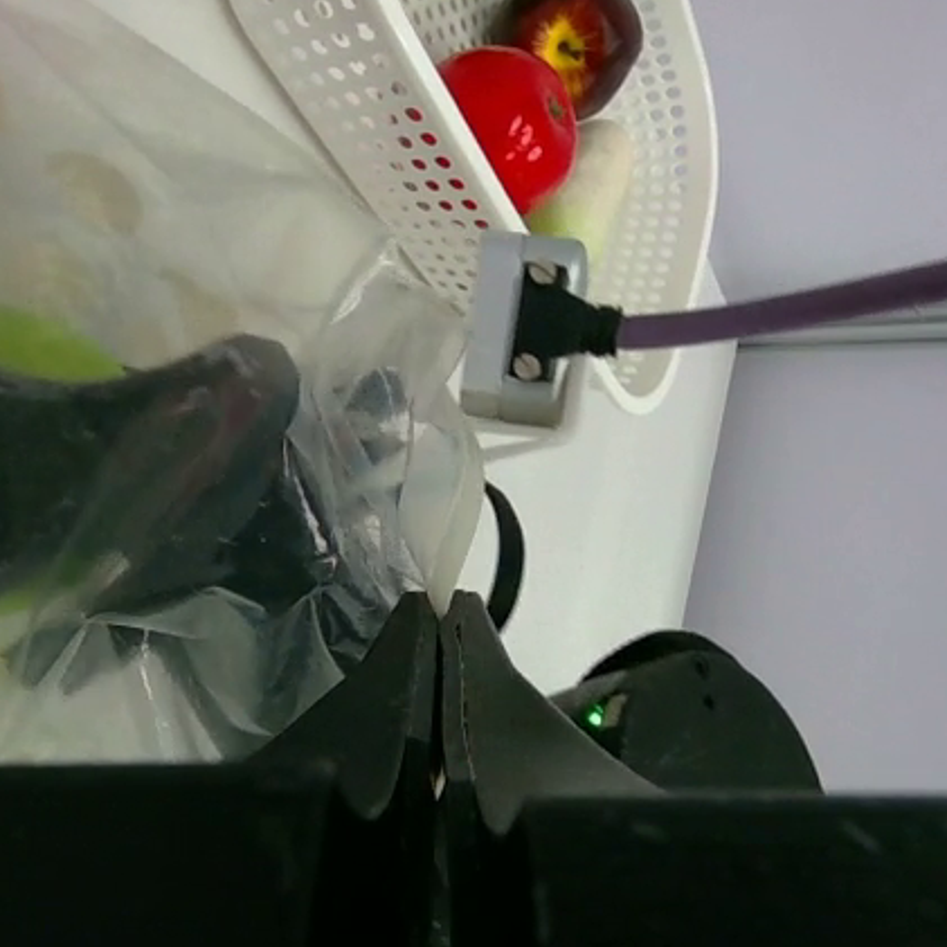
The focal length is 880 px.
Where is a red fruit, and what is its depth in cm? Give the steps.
Position in the image: (516, 106)
Endpoints: (484, 47), (560, 182)
Size in the image = √((560 − 484)² + (182 − 47)²) = 155 px
Physical size ≈ 6.8 cm
Depth = focal length × physical size ÷ size in the image = 880 × 6.8 ÷ 155 = 38.6 cm
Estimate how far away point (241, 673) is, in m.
0.184
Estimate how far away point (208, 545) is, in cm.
17.8
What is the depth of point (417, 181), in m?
0.356
